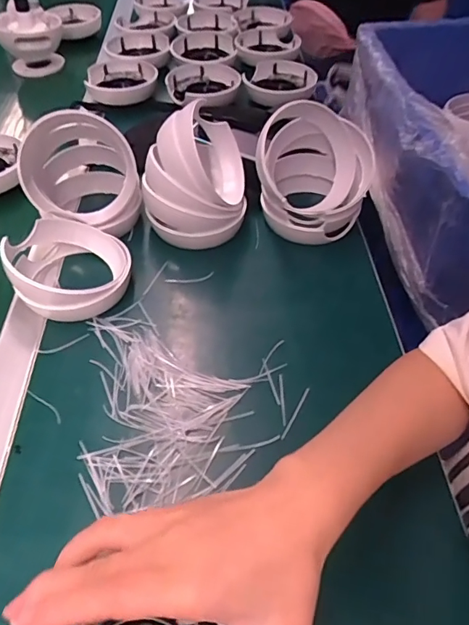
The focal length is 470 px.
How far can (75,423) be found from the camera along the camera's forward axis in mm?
401

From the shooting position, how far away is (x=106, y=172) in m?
0.607

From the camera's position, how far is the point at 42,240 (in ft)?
1.684

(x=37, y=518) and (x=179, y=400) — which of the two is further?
(x=179, y=400)

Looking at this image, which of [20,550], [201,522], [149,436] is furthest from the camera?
[149,436]

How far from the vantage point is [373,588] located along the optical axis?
12.77 inches

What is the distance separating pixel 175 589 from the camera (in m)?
0.198

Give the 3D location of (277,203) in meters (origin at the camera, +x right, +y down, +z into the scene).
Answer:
(0.047, -0.121, 0.524)

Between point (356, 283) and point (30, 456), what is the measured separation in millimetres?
351

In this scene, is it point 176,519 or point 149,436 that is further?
point 149,436

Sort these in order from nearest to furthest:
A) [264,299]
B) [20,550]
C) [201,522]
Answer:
[201,522] < [20,550] < [264,299]

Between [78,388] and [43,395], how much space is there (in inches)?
1.17

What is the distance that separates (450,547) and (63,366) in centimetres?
35.0

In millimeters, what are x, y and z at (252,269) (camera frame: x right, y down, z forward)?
(20, -48, 526)

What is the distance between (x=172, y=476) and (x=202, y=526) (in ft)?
0.499

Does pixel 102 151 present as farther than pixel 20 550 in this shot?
Yes

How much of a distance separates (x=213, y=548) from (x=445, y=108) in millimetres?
802

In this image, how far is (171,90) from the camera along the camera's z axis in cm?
76.5

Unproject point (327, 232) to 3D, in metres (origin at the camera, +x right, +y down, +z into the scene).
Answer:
(0.107, -0.092, 0.545)

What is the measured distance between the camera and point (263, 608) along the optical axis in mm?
208

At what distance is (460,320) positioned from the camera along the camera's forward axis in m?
0.352

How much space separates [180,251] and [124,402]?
204 millimetres

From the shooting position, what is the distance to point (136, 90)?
744 mm
